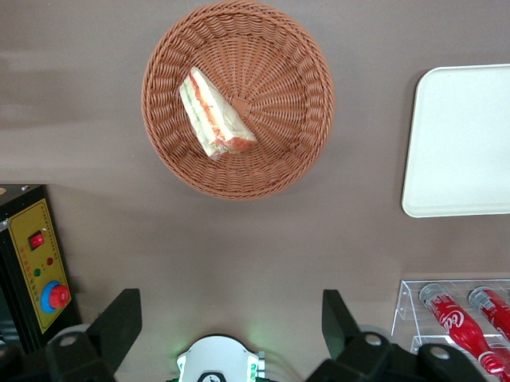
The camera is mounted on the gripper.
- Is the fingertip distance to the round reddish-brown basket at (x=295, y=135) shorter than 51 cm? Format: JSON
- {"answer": true}
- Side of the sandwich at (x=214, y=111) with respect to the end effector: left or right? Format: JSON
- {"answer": "left"}
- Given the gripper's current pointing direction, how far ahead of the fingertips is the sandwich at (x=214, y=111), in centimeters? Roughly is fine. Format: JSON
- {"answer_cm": 29}
